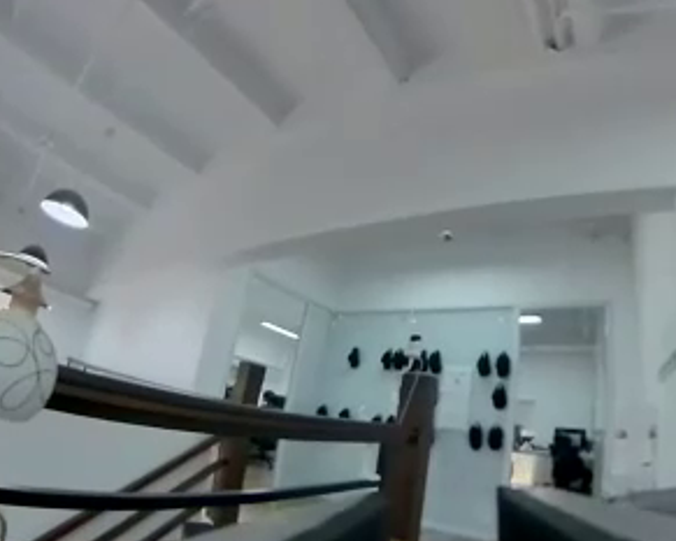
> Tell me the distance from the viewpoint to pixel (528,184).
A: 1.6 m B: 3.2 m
A
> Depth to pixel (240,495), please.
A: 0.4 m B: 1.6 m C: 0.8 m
C
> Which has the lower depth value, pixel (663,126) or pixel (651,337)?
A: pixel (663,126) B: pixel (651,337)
A
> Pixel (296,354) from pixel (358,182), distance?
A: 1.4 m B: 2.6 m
B
